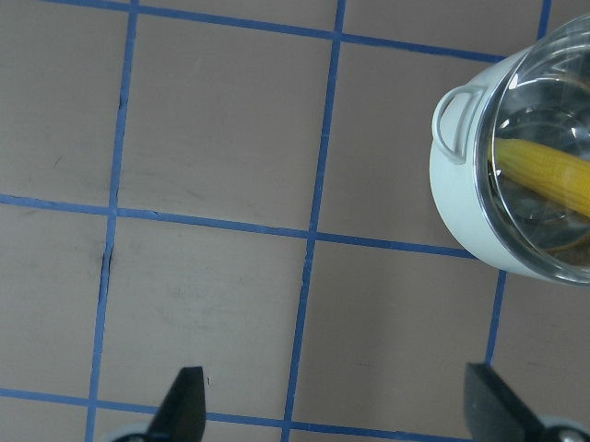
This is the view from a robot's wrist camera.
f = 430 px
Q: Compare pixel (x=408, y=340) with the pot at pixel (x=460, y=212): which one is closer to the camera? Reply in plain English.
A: the pot at pixel (x=460, y=212)
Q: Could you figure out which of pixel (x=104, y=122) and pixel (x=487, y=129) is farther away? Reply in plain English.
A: Pixel (x=104, y=122), by depth.
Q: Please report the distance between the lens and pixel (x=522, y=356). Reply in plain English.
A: 53.3cm, roughly.
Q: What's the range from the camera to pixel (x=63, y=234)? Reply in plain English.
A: Its depth is about 50.8cm.
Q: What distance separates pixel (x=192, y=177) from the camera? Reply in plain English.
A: It's 50.9cm away.
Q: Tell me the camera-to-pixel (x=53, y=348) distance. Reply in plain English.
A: Roughly 51.6cm from the viewpoint.
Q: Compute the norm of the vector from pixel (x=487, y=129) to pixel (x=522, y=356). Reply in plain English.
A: It's about 31.3cm.
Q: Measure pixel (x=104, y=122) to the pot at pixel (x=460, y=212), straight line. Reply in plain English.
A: It's about 41.5cm.
